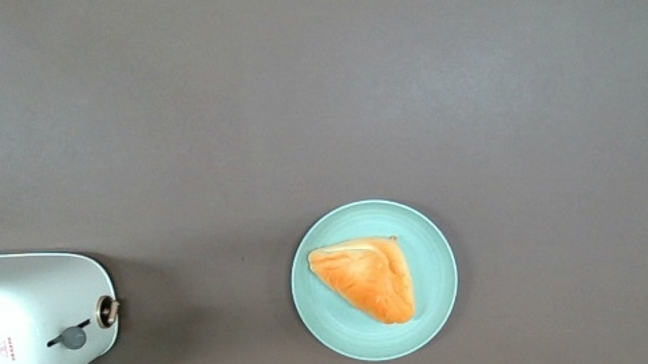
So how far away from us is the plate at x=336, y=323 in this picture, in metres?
~0.648 m

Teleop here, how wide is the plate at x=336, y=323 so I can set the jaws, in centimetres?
~20.2 cm

